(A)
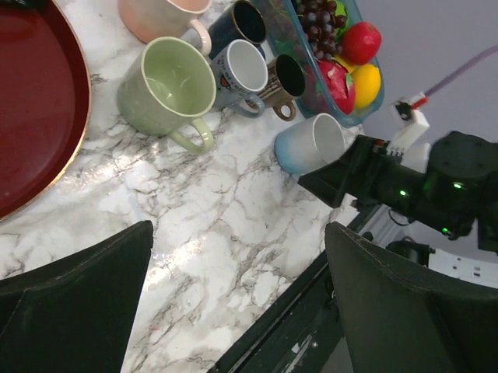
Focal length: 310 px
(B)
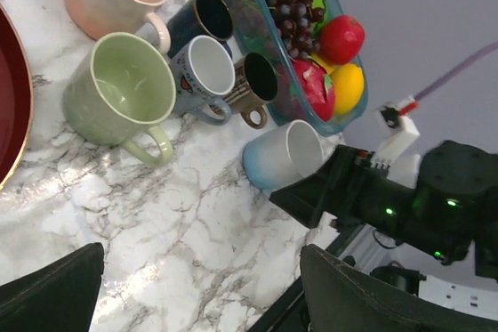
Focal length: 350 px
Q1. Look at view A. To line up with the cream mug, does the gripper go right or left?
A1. left

